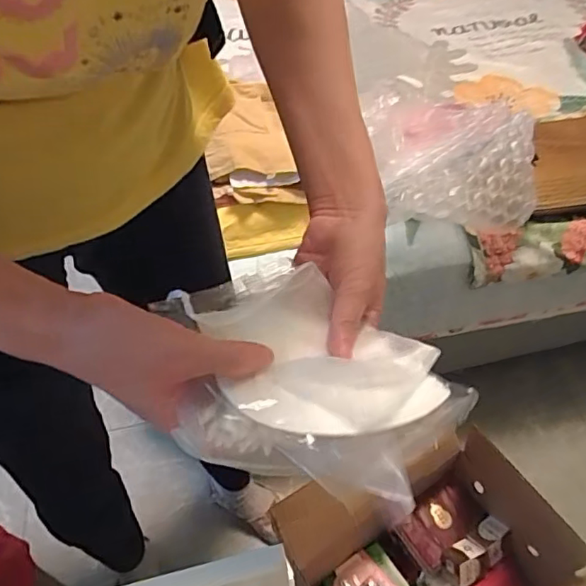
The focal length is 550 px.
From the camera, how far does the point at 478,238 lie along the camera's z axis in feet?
2.950

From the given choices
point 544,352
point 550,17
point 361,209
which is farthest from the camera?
point 550,17

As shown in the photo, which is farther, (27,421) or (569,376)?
(569,376)

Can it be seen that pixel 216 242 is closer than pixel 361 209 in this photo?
No

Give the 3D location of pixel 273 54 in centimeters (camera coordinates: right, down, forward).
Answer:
(-1.3, -17.2, 41.0)

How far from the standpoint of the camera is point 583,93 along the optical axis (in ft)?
4.354

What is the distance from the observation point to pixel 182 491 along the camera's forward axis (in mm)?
1112

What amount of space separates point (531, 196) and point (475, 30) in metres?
0.906

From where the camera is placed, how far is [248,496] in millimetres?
1056

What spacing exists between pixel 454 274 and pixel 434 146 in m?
0.227

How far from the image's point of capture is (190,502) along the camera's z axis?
3.621 feet

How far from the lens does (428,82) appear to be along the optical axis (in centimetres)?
134.7

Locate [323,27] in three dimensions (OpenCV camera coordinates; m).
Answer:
(0.023, -0.185, 0.391)

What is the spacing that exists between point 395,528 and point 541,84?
113.3 centimetres

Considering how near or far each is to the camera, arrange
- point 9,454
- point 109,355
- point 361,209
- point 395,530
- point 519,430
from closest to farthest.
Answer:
point 109,355, point 361,209, point 9,454, point 395,530, point 519,430

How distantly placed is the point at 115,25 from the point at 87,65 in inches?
0.94

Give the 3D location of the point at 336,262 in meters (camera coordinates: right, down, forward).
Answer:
(0.030, -0.020, 0.365)

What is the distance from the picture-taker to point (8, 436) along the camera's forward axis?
60.4 cm

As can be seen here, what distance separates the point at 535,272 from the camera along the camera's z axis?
0.920 metres

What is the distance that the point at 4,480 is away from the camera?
1.177 m

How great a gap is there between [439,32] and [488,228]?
37.08 inches

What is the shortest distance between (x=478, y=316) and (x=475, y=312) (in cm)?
1.3

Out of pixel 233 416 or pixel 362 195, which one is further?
pixel 362 195
